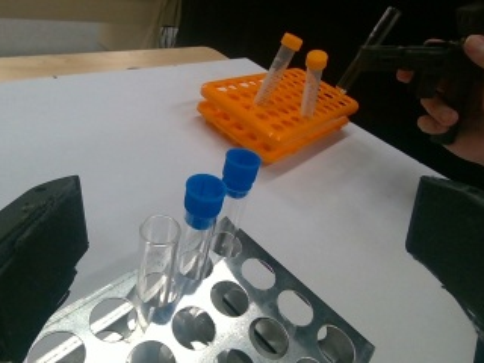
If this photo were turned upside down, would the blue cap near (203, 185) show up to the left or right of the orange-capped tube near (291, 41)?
right
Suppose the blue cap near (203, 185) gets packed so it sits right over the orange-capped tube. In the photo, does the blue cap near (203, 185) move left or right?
right
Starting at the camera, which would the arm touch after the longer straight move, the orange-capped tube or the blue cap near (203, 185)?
the orange-capped tube
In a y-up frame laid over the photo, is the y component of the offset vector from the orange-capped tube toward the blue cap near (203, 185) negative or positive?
negative
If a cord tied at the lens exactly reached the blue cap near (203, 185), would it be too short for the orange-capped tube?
yes
